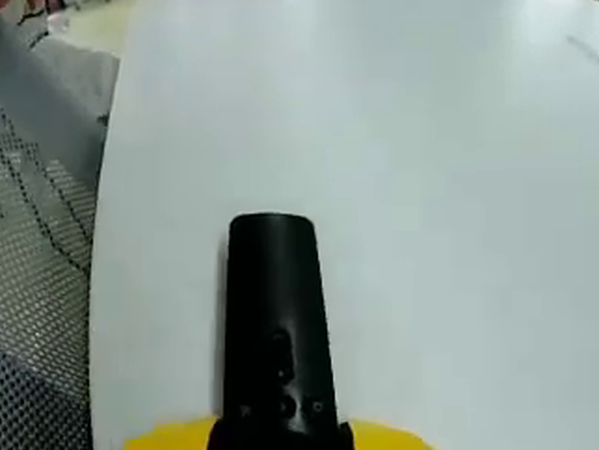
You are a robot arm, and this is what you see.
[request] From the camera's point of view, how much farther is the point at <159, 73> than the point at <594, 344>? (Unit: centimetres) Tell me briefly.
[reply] The point at <159, 73> is farther by 15.4 centimetres.
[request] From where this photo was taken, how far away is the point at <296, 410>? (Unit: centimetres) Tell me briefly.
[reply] That's 10.7 centimetres.
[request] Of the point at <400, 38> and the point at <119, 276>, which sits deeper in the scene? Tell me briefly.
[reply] The more distant is the point at <400, 38>.
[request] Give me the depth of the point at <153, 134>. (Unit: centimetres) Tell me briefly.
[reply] 23.3 centimetres or so.
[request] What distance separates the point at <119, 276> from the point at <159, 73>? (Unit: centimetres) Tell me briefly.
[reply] I'd say 19.9 centimetres.
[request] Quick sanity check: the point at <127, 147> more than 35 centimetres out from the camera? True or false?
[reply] false
